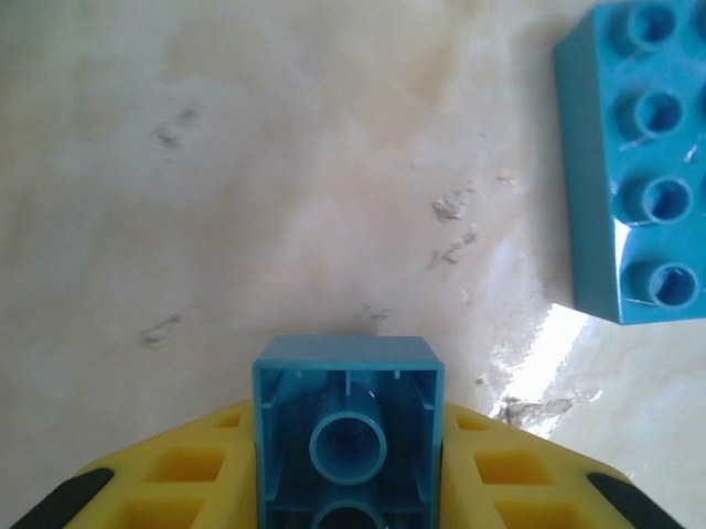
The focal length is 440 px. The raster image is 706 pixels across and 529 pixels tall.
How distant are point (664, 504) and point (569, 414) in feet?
0.105

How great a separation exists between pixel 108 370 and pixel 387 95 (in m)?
0.100

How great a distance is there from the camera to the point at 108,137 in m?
0.110

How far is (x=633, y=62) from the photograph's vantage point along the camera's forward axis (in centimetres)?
8.3

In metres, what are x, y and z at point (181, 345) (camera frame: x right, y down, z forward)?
(-0.042, 0.020, 0.112)

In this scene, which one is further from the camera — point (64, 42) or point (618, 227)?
point (64, 42)

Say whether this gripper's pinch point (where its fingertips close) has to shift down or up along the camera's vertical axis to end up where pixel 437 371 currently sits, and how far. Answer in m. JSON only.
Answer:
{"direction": "up", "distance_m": 0.017}

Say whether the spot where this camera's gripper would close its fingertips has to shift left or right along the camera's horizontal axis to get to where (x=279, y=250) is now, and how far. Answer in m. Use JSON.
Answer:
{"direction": "left", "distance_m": 0.017}

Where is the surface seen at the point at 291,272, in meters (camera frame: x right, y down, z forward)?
(-0.013, 0.001, 0.109)

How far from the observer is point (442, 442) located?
0.240 ft

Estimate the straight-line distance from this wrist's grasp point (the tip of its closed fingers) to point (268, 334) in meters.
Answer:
0.031

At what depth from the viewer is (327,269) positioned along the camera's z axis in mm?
108

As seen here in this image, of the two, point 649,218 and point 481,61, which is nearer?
point 649,218

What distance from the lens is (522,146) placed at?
0.103 metres

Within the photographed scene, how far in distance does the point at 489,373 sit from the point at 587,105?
0.064m

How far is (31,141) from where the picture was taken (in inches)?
4.40

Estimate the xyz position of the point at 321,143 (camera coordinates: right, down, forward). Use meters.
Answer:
(-0.006, -0.031, 0.107)

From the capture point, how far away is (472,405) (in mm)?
107

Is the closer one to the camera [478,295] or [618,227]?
[618,227]

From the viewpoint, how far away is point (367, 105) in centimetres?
10.5

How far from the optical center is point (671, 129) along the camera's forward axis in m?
0.079

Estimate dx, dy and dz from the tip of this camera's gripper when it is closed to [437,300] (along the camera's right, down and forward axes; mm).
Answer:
(22, -26, 13)

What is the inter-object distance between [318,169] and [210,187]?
0.028 meters

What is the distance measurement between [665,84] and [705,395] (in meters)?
0.073

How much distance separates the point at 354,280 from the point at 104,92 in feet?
0.263
